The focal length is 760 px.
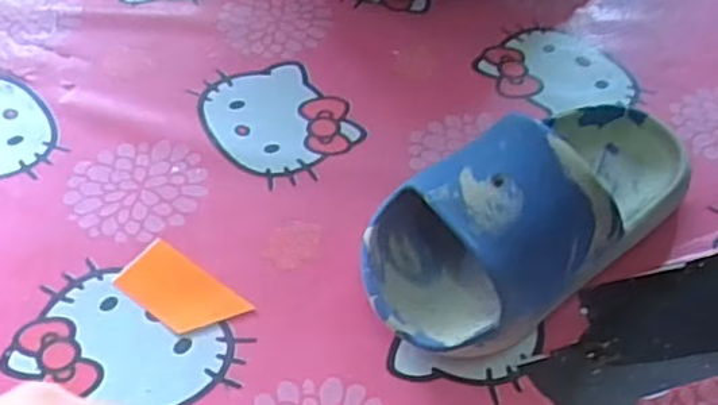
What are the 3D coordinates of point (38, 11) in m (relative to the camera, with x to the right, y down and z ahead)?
(-0.192, -0.114, 0.457)

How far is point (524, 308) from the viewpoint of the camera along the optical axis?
0.312 meters

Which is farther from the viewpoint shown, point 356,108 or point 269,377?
point 356,108

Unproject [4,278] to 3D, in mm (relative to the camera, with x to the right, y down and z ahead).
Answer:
(-160, 34, 345)

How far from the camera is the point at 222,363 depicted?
32.2 cm

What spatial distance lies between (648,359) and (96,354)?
0.235 m

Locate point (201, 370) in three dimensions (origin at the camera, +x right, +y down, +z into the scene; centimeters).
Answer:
(-6.6, 7.0, 32.0)

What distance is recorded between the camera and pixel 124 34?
0.448 metres

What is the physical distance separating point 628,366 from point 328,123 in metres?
0.192

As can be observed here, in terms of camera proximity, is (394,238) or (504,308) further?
(394,238)

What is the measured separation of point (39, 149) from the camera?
392 millimetres

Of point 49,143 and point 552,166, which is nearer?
point 552,166

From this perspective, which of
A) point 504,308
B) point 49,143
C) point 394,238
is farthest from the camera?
point 49,143

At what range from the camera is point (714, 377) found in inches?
12.61

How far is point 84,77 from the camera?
1.395 ft

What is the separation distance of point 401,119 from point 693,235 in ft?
0.517

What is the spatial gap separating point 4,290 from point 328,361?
149mm

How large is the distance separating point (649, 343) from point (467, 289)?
8.2 cm

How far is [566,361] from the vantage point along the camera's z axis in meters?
0.326

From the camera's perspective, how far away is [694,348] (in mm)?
330

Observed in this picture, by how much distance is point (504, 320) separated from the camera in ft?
1.010

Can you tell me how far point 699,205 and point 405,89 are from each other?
16.5cm

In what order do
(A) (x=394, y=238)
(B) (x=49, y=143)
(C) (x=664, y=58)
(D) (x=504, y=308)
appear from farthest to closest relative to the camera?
(C) (x=664, y=58) > (B) (x=49, y=143) > (A) (x=394, y=238) > (D) (x=504, y=308)
